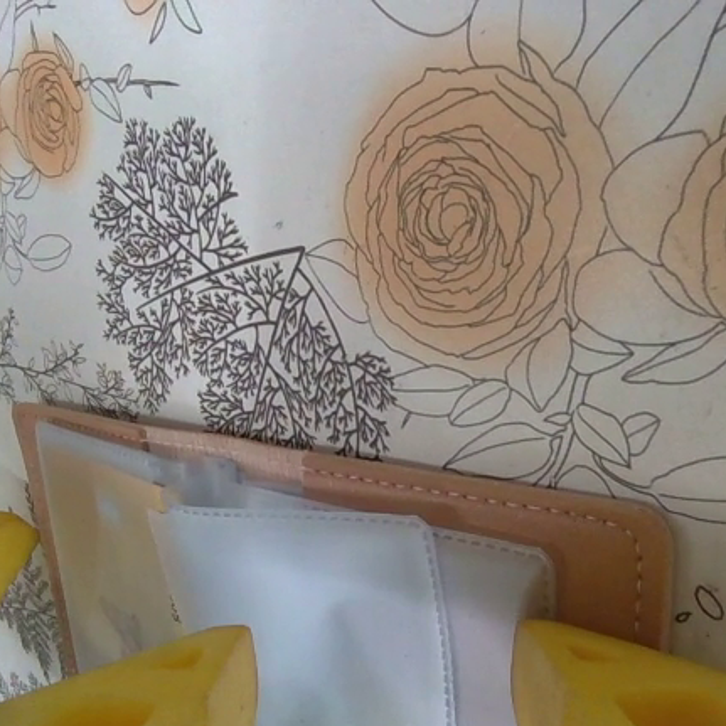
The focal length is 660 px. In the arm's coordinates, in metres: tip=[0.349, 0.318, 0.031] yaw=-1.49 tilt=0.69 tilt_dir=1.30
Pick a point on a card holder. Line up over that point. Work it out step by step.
Card holder: at (592, 541)
Spot straight below the gripper: (434, 615)
Error right in the image ≈ 0.023 m
Error up in the image ≈ 0.018 m
Image right, in the arm's axes = (cos(yaw), sin(yaw)) = (cos(-1.49), sin(-1.49)) = (0.081, -0.997)
Image up, in the arm's axes = (-sin(yaw), cos(yaw)) = (0.997, 0.081)
Move = error right × image right + error up × image up = 0.023 × (0.081, -0.997) + 0.018 × (0.997, 0.081) = (0.020, -0.021) m
Goal = tip + move = (0.349, 0.318) + (0.020, -0.021) = (0.369, 0.297) m
Distance to move = √(0.020² + (-0.021)²) = 0.029 m
Lined up already (within 0.02 m)? 0.029 ≥ 0.02, so no
